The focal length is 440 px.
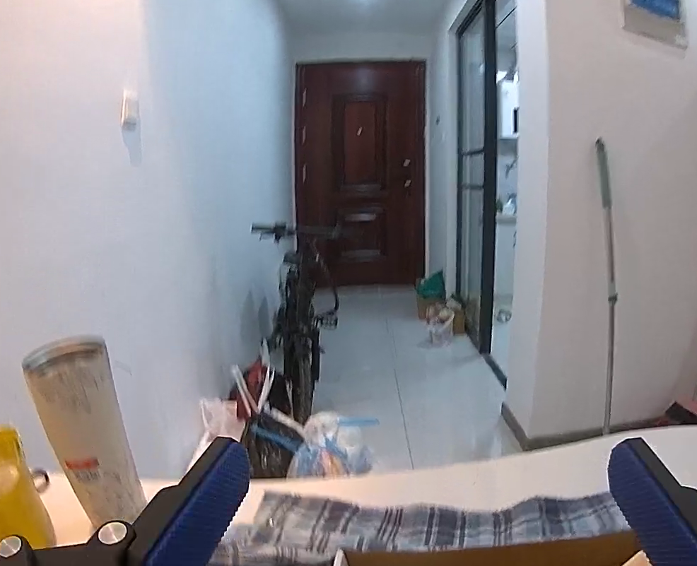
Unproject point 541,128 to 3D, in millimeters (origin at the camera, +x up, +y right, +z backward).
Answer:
(538, 630, -1307)

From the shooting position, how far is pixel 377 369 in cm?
242.7

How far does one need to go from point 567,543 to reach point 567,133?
135.2cm

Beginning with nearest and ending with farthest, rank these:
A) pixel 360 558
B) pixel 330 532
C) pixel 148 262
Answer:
pixel 360 558, pixel 330 532, pixel 148 262

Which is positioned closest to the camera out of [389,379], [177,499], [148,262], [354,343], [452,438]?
[177,499]

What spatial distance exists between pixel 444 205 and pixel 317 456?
2.541 metres

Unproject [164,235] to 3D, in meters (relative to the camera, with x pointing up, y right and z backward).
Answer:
(0.164, -0.625, -1.370)

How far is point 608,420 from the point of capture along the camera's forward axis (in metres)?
1.338

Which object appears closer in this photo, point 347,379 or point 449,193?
point 347,379

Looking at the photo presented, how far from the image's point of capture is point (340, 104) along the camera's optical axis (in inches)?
150.29

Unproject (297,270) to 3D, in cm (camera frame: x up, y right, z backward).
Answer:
(6.7, -27.8, -237.9)

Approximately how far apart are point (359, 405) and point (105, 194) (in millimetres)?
1483

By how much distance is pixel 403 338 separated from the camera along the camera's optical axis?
2.877 m

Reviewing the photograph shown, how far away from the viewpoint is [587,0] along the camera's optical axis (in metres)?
1.130

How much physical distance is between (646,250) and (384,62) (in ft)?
10.465

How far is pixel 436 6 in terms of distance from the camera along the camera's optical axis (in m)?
2.888

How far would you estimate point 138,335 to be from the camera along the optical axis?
1157 millimetres

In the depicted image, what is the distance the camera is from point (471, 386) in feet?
7.017

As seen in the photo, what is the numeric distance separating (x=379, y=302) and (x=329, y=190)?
1153mm

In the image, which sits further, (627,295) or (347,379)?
(347,379)

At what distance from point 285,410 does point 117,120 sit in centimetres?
126.9

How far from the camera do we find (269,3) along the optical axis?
2.551m

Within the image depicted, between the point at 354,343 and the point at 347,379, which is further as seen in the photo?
the point at 354,343
